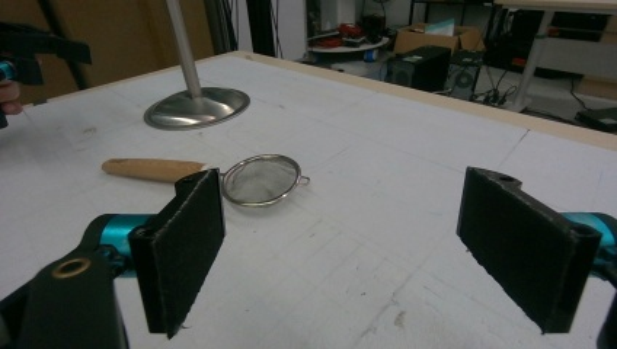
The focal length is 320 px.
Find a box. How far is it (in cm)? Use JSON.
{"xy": [412, 39], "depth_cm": 262.8}
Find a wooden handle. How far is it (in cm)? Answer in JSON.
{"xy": [146, 169], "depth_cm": 29.5}
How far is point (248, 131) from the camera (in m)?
0.386
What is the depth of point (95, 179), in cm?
31.4
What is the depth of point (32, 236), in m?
0.251
